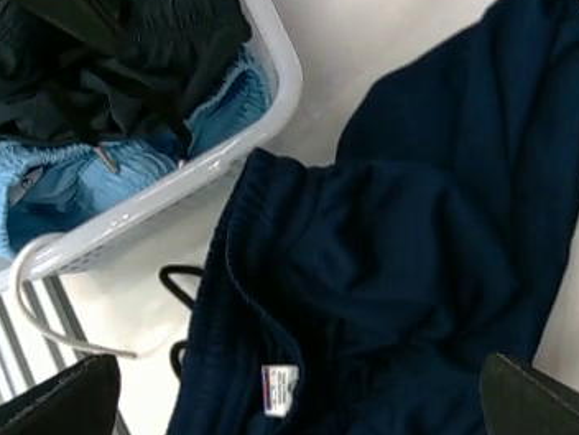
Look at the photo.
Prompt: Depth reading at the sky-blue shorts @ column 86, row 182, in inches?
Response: ~16.8 in.

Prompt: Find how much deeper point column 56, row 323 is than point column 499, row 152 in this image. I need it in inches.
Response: ~4.0 in.

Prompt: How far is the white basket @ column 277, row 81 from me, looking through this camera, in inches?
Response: ~14.9 in.

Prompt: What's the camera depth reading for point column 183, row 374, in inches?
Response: ~15.9 in.

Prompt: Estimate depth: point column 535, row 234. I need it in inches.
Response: ~15.1 in.

